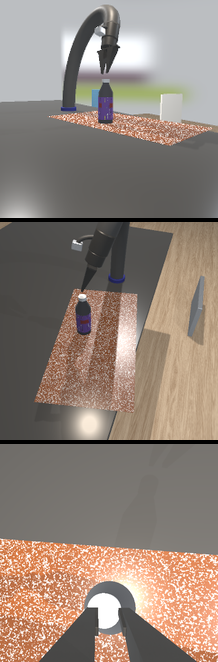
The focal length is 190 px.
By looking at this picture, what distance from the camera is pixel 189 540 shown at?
1.139 feet

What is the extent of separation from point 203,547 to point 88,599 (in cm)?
24.1

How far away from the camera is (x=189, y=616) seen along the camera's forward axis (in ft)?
1.047

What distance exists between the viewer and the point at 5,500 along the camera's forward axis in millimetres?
406

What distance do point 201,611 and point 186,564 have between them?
0.262ft

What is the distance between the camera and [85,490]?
0.391 m

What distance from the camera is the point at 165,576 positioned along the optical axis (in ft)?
1.105

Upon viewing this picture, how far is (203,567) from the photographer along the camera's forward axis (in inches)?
13.16

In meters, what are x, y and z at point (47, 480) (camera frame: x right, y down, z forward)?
(-0.136, -0.163, 0.407)

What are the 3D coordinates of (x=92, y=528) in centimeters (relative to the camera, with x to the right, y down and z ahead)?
(-3.4, -5.0, 37.1)

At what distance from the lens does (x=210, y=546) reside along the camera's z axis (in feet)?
1.120

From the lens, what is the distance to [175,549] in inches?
13.63

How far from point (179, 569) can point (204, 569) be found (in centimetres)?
4.1

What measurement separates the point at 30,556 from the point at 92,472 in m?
0.222

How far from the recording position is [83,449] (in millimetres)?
415

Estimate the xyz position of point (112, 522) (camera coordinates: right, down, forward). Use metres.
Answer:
(0.006, -0.060, 0.369)

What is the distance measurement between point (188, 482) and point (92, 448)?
21.5 cm
